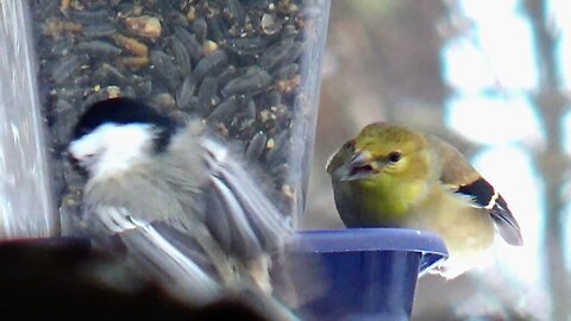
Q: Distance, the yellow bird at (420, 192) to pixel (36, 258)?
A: about 34.8cm
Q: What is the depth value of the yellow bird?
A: about 63.8cm
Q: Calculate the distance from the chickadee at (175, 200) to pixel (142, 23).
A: about 5.8cm
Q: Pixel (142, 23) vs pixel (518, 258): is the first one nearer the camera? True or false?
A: true
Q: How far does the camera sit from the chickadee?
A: about 45.8cm
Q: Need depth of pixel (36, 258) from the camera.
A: about 30.1cm
